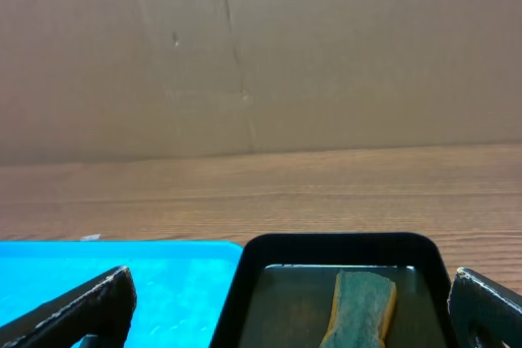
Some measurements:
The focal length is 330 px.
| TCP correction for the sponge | 6.3 centimetres to the right; 14.5 centimetres down |
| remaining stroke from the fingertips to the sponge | 13.9 centimetres |
